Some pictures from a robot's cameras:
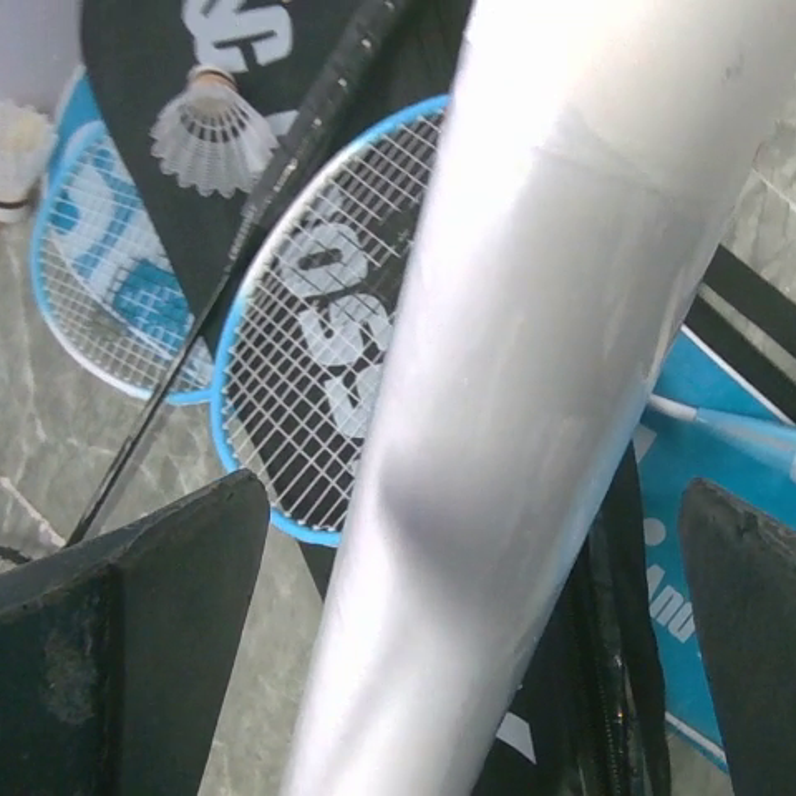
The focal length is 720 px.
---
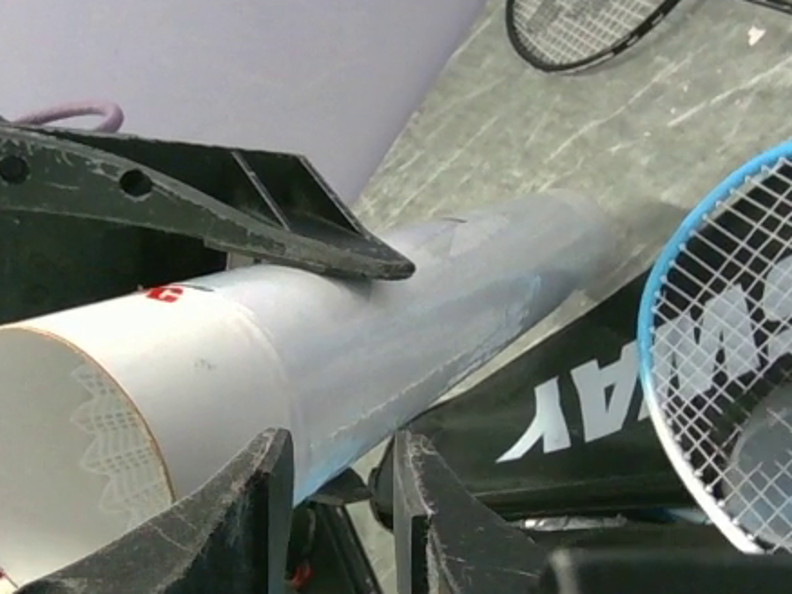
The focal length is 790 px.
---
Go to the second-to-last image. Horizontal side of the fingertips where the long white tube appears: right
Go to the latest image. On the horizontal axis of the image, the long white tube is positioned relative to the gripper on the left.
